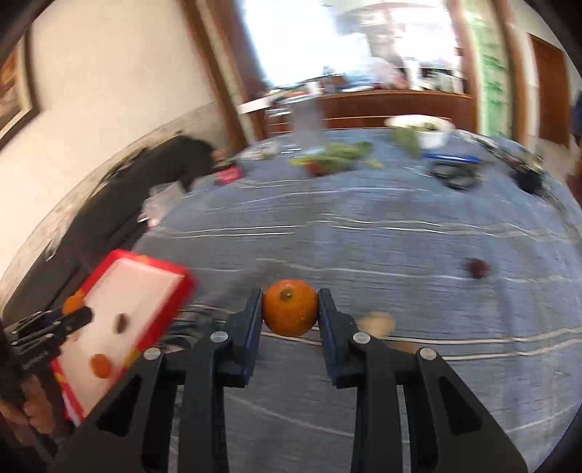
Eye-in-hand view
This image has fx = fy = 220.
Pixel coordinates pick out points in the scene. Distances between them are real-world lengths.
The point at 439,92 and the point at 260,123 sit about 97.0 centimeters from each other.
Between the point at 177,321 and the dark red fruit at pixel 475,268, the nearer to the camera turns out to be the dark red fruit at pixel 475,268.
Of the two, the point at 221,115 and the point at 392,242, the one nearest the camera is the point at 392,242.
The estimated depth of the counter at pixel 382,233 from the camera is 25.0 centimeters.
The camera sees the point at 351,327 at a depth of 8.4 centimeters.
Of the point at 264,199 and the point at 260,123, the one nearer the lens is the point at 264,199.
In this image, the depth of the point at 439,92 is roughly 56.8 centimeters.
